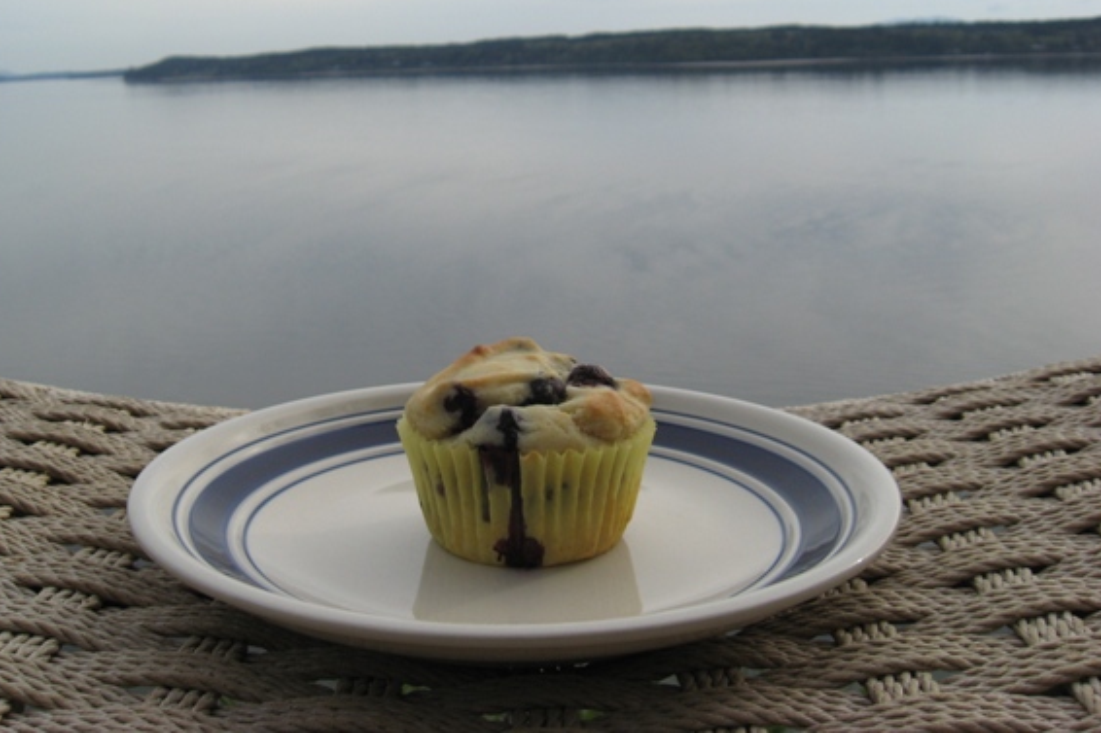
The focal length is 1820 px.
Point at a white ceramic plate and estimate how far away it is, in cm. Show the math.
Location: (409, 593)
Opposite edges: (135, 529), (887, 535)
Apparent size = √((887 - 135)² + (535 - 529)²) = 752 px
Physical size ≈ 19.7 cm
Distance = focal length × physical size / apparent size = 1820 × 19.7 / 752 = 47.7 cm
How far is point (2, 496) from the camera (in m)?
0.503
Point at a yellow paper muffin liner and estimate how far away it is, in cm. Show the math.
Location: (547, 494)
Opposite edges: (419, 496), (637, 498)
Apparent size = √((637 - 419)² + (498 - 496)²) = 218 px
Physical size ≈ 5.8 cm
Distance = focal length × physical size / apparent size = 1820 × 5.8 / 218 = 48.4 cm
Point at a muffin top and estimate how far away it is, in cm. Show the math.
Location: (528, 401)
Opposite edges: (411, 397), (650, 405)
Apparent size = √((650 - 411)² + (405 - 397)²) = 239 px
Physical size ≈ 6.7 cm
Distance = focal length × physical size / apparent size = 1820 × 6.7 / 239 = 51.0 cm
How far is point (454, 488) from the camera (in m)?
0.481
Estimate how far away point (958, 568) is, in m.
0.457
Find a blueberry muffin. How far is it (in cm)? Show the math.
Location: (526, 455)
Opposite edges: (403, 446), (644, 461)
Apparent size = √((644 - 403)² + (461 - 446)²) = 241 px
Physical size ≈ 6.7 cm
Distance = focal length × physical size / apparent size = 1820 × 6.7 / 241 = 50.6 cm
